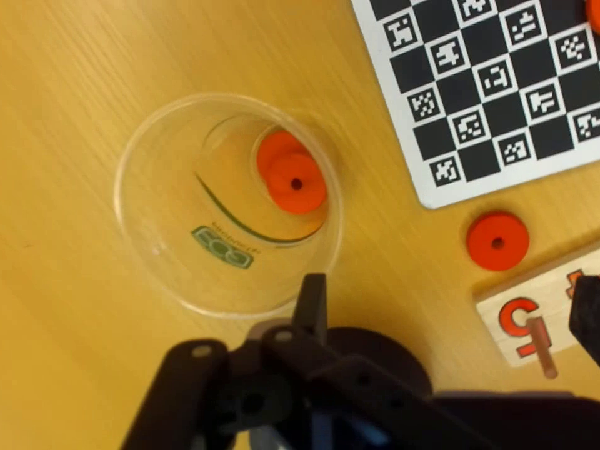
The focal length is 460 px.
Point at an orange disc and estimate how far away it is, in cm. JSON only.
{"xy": [497, 232], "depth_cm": 27.3}
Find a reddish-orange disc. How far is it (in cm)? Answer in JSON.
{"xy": [297, 186], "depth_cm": 27.2}
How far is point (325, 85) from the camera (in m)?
0.267
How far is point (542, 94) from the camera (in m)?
0.244
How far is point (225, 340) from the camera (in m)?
0.335
